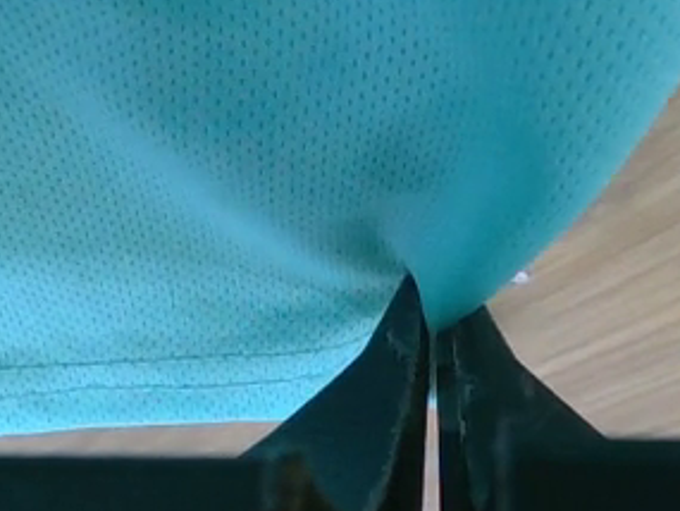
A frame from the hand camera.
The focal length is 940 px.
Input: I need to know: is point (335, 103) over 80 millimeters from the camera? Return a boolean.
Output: true
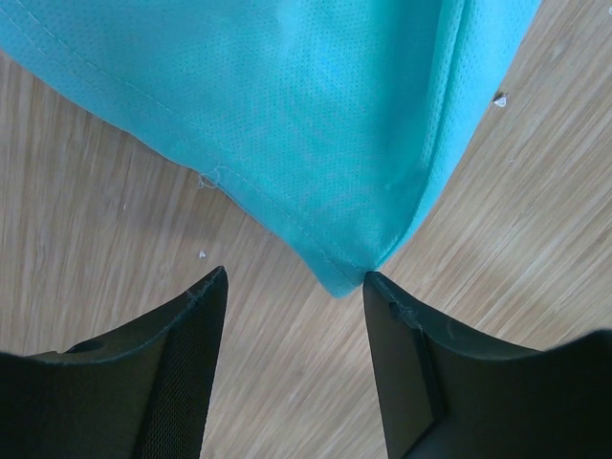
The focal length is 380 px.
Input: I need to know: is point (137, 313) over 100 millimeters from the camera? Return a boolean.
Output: true
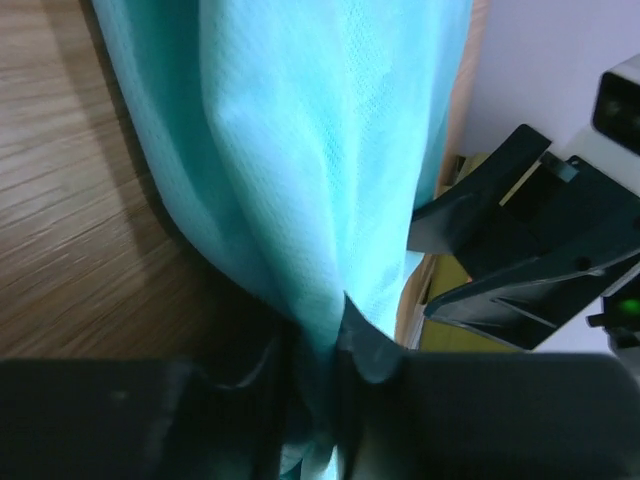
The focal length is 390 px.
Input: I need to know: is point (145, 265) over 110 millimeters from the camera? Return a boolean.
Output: false
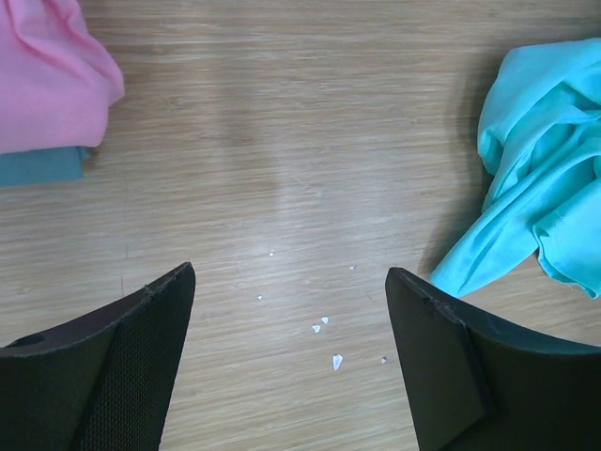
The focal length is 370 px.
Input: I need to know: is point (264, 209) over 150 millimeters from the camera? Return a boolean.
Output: true
